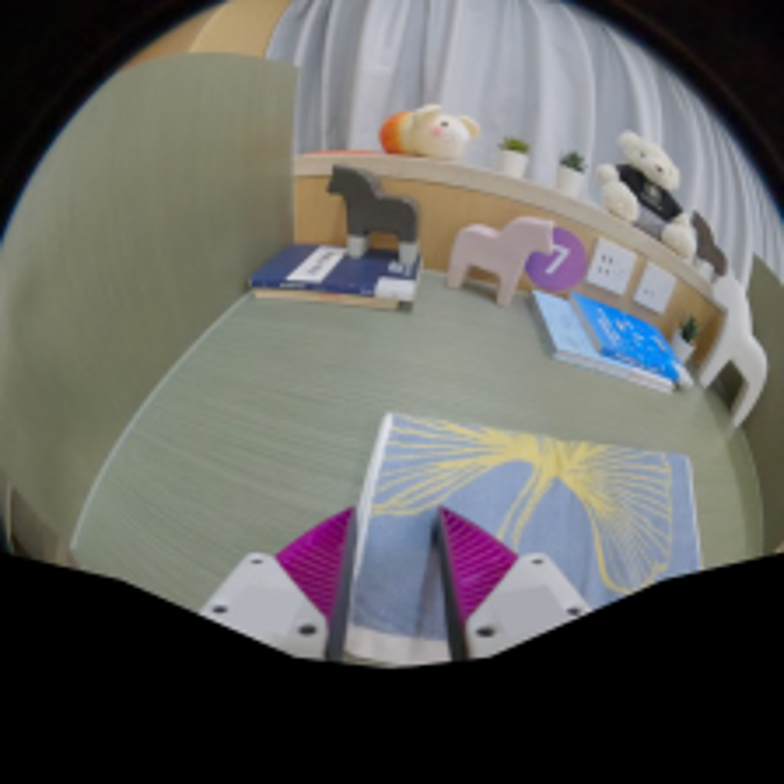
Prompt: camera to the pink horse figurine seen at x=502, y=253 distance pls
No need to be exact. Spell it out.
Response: thirty-eight centimetres

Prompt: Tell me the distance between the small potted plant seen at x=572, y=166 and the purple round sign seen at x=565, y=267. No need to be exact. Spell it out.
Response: twenty-one centimetres

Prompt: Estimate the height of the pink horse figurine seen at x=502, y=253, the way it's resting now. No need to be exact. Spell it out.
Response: fourteen centimetres

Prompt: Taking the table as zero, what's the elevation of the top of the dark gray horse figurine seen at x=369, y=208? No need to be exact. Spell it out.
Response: seventeen centimetres

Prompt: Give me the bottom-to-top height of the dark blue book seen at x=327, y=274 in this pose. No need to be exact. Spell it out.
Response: three centimetres

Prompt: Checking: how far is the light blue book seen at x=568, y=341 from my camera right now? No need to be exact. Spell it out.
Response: thirty-six centimetres

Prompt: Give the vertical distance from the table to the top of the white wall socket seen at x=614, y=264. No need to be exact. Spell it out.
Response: fourteen centimetres

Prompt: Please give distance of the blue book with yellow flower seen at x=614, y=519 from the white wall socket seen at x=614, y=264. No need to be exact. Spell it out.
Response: forty-three centimetres

